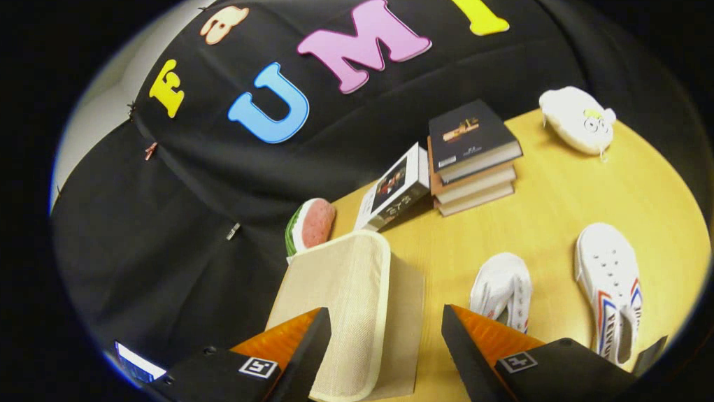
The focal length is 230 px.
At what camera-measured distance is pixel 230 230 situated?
1.17 metres

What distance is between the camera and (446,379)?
0.706 feet

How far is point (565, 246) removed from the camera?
0.23 meters

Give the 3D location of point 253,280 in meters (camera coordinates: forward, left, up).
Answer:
(1.097, 0.581, -0.480)

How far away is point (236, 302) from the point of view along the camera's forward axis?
0.95m

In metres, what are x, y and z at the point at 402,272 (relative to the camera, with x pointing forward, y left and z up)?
(0.351, -0.072, -0.133)

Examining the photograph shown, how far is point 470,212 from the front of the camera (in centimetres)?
43.4

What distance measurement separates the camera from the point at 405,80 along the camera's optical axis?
0.66 metres

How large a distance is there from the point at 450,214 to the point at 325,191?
657mm

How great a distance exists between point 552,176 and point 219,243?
1402 millimetres

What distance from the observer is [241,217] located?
118.5 cm

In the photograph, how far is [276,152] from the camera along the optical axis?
92.6cm

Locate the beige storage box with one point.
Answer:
[346,306]

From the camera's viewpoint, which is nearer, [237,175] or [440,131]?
[440,131]

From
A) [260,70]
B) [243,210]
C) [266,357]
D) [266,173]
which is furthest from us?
[243,210]

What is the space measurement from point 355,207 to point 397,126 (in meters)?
0.37

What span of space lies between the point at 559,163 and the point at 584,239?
0.24 metres

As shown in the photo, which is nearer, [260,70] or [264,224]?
[260,70]
